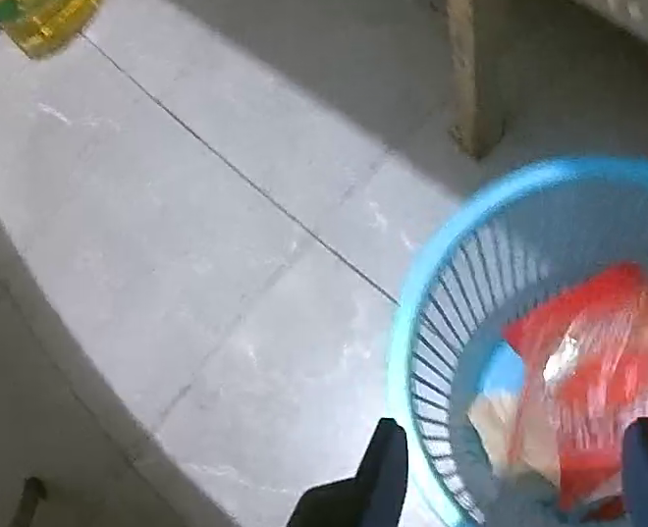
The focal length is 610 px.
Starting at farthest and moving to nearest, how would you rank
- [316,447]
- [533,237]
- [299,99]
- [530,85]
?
[299,99]
[530,85]
[316,447]
[533,237]

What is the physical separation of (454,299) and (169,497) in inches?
14.07

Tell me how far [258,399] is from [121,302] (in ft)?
0.645

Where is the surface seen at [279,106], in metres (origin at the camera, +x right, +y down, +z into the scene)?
(-0.056, -0.173, 0.660)

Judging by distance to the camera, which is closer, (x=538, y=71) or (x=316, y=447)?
(x=316, y=447)

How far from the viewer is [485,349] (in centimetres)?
43.7

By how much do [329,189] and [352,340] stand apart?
6.12 inches

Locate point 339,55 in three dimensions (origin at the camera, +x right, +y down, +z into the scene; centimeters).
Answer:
(0.8, -23.6, 66.4)

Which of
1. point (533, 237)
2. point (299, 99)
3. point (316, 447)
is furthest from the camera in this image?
point (299, 99)

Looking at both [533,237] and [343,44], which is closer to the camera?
[533,237]

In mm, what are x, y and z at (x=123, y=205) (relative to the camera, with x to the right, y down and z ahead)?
(-237, -67, 674)

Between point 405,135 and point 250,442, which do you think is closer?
point 250,442

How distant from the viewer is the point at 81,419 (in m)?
0.600

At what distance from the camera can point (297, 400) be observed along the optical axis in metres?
0.541

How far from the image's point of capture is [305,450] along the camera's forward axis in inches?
20.63

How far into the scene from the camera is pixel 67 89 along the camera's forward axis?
77.7 centimetres

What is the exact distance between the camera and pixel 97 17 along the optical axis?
32.24 inches

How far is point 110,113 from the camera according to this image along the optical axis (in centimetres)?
73.3

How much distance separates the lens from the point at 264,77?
0.681 m

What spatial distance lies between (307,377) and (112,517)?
0.259 meters

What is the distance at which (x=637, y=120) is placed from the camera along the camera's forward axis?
1.771ft

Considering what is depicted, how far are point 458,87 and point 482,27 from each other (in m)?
0.085

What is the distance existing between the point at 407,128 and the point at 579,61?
20.0 centimetres
